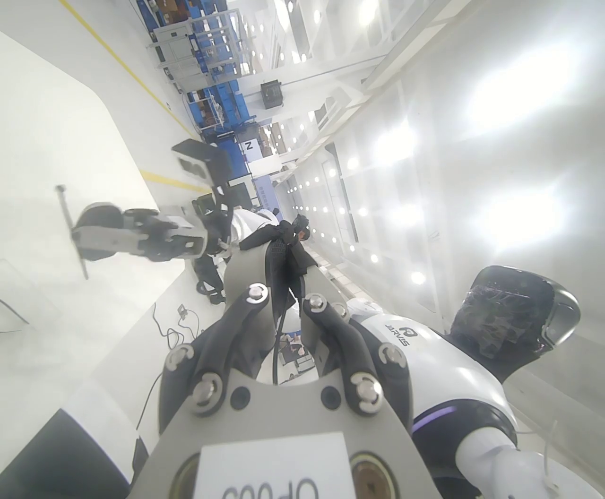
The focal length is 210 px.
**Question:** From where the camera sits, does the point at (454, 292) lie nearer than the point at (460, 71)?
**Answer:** No.

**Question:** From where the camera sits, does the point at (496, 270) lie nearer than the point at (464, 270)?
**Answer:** Yes.

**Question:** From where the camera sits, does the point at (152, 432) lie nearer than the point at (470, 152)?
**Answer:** Yes.

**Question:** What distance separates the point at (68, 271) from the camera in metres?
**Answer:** 0.36 m.

